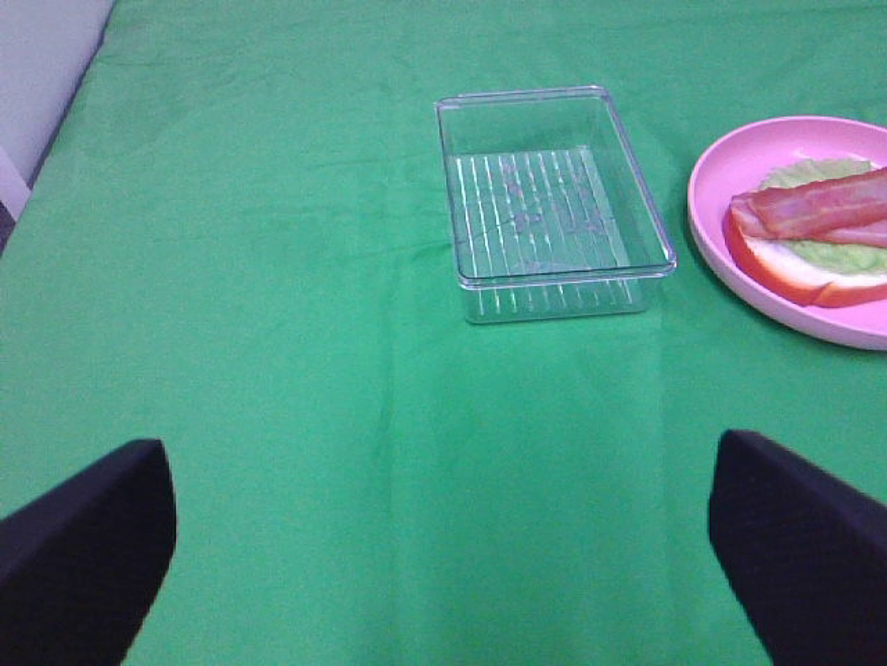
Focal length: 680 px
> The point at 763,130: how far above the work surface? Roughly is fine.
0.03 m.
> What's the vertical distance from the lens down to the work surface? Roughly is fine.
0.36 m.
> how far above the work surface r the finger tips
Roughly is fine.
0.24 m.
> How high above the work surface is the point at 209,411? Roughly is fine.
0.00 m.
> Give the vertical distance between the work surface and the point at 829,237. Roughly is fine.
0.03 m.
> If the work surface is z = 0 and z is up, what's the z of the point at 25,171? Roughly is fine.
0.00 m.
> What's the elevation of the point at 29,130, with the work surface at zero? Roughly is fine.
0.02 m.
